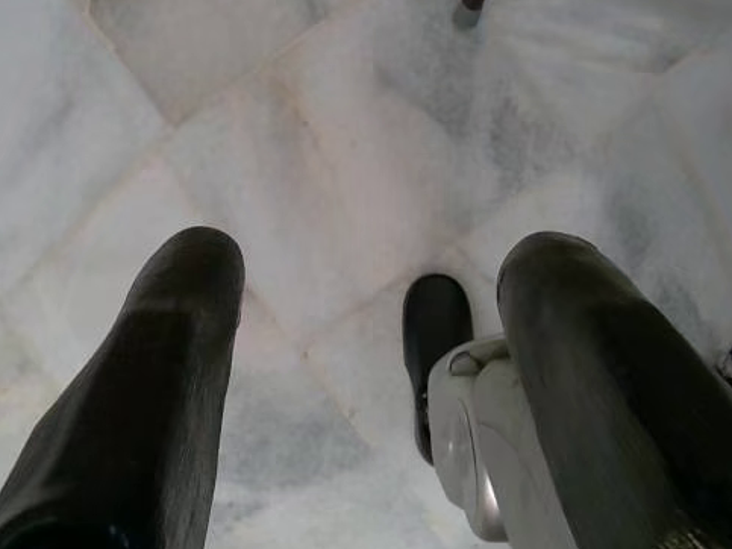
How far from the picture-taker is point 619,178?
643 millimetres

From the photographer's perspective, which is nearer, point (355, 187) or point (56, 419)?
point (56, 419)

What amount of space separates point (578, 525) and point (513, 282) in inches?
1.48

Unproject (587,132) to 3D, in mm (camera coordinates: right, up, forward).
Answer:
(227, 148, 641)

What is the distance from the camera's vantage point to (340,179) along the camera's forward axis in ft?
2.130

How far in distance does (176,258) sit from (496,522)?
0.245m

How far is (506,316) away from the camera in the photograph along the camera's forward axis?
0.341 ft

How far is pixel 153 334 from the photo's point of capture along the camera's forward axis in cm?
7.0

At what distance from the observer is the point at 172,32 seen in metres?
0.648

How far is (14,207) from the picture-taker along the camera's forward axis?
0.661m

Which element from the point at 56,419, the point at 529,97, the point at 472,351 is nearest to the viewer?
the point at 56,419

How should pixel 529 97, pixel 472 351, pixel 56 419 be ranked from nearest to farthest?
1. pixel 56 419
2. pixel 472 351
3. pixel 529 97

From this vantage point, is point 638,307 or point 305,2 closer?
point 638,307

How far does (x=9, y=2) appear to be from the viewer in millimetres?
654

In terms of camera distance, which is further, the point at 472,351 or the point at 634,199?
the point at 634,199

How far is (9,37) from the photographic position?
2.149 ft

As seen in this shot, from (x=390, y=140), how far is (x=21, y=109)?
416 millimetres

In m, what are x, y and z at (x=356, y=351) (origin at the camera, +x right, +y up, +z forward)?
(-0.011, -0.079, 0.655)

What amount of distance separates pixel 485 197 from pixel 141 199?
371 millimetres

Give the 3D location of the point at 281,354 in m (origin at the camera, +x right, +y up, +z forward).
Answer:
(-0.092, -0.083, 0.658)

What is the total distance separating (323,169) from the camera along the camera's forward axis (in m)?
0.649

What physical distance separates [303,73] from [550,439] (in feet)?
2.023

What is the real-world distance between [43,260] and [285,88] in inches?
13.02
